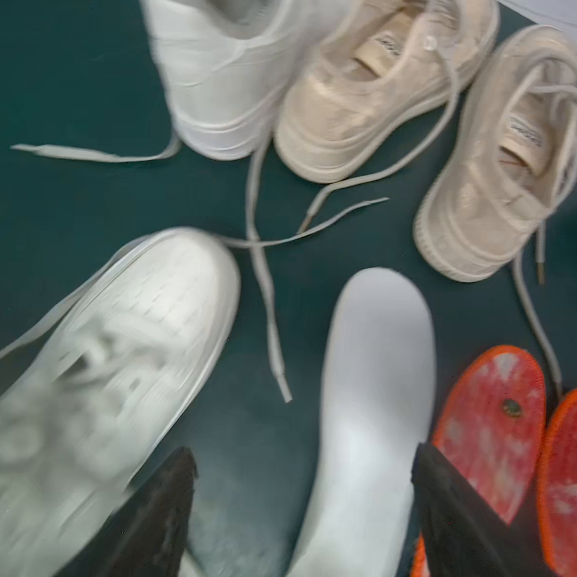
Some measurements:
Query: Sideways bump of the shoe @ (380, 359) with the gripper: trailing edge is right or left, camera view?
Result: Left.
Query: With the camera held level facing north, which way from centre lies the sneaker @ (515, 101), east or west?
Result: East.
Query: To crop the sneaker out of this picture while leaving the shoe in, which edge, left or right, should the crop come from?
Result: Right.
